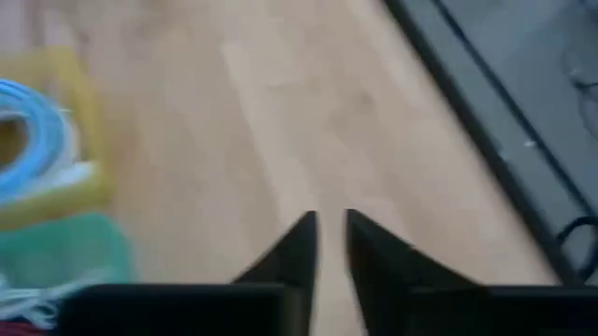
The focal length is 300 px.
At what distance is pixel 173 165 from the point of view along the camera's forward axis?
0.381 m

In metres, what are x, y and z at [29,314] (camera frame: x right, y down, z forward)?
(-0.260, 0.139, 0.286)

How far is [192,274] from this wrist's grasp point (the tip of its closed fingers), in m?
0.277

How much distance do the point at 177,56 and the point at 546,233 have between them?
1.855 feet

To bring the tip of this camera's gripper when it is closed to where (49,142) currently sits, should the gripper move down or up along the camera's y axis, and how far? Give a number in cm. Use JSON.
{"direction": "up", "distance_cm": 4.5}

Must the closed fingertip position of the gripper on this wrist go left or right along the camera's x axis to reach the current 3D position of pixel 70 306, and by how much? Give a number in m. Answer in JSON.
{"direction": "left", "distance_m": 0.038}

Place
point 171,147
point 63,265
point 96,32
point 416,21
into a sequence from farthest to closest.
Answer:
point 416,21 → point 96,32 → point 171,147 → point 63,265

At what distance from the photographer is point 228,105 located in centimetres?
42.4

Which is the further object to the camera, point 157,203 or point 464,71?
point 464,71

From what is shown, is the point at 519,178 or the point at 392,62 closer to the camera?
the point at 519,178

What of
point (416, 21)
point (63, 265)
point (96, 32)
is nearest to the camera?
point (63, 265)

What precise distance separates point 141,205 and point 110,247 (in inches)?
2.17

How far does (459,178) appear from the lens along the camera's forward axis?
414mm

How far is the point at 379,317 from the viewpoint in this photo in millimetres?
71

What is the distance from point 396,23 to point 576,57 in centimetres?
196.6

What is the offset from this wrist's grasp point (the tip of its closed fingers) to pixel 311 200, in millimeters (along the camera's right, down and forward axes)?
(4, 21, 272)

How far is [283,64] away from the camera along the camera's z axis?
18.23 inches

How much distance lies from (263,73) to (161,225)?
0.258m

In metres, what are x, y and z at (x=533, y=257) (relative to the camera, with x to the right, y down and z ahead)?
(0.297, 0.112, 0.378)

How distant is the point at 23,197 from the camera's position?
28.5 centimetres

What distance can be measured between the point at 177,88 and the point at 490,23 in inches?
82.70

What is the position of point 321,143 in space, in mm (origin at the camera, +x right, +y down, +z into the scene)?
(30, -36, 415)

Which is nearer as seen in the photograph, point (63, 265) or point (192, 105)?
point (63, 265)

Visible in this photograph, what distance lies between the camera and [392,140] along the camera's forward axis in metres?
0.428

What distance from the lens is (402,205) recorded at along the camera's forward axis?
15.32 inches

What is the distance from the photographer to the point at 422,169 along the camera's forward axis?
16.28 inches

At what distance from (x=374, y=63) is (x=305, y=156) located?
20.7 cm
